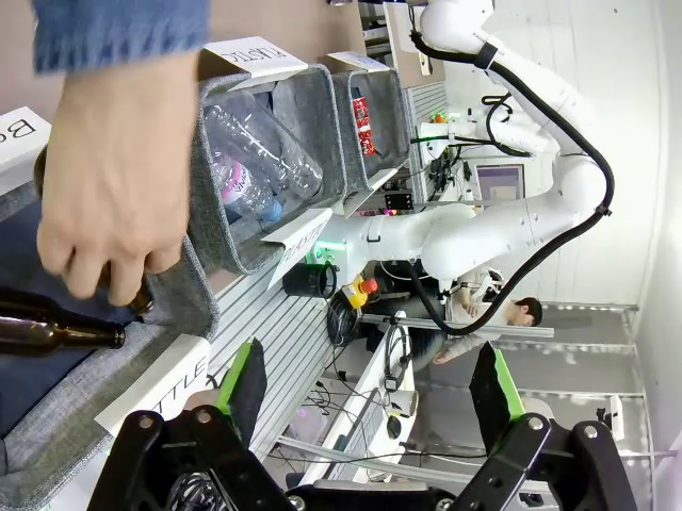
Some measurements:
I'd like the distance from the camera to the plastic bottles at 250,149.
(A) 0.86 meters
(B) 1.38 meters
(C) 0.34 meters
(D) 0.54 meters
D
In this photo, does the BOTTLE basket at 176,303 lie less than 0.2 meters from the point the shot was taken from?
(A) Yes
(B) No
B
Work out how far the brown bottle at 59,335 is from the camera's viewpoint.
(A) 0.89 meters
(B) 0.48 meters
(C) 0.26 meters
C
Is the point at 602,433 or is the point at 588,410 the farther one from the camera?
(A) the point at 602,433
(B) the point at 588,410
B
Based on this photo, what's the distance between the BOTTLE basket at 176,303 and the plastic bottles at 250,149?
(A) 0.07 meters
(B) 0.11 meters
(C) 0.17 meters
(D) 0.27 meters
D
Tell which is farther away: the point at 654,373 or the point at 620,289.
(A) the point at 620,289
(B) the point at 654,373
A
